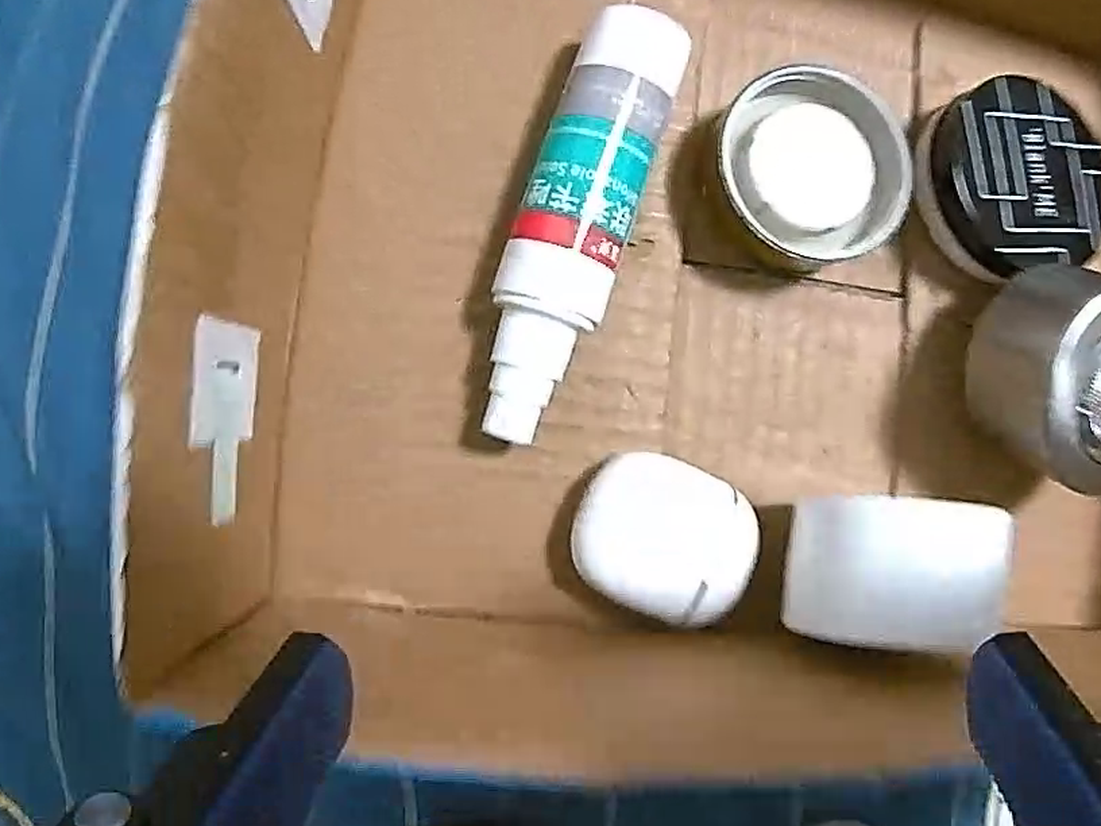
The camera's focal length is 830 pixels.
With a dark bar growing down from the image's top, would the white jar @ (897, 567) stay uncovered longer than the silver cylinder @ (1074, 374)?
yes
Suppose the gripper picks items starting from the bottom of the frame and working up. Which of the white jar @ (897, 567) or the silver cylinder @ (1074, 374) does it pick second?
the silver cylinder
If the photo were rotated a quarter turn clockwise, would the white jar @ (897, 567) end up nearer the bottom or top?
bottom
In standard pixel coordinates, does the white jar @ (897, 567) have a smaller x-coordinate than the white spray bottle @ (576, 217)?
no
